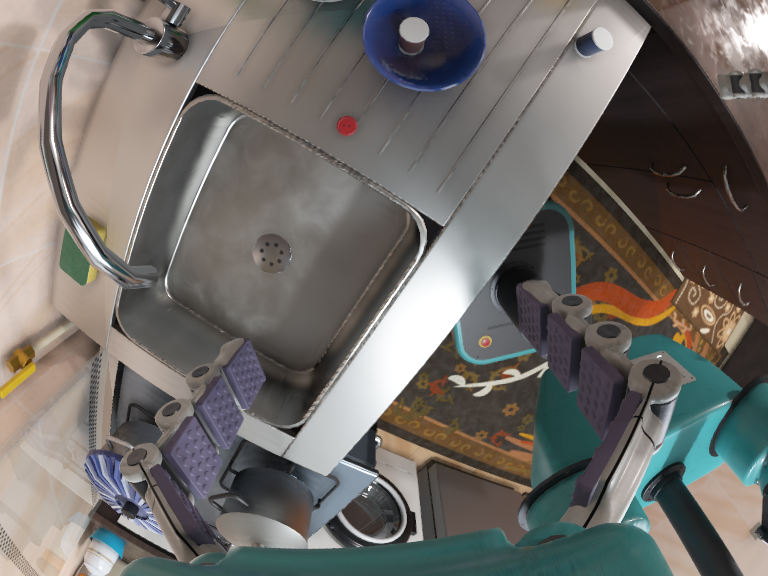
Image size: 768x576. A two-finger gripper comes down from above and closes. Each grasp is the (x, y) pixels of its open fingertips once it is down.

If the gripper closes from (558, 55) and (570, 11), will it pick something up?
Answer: No

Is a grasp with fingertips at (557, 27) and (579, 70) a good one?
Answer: No

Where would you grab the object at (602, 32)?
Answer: [[579, 26], [600, 62]]

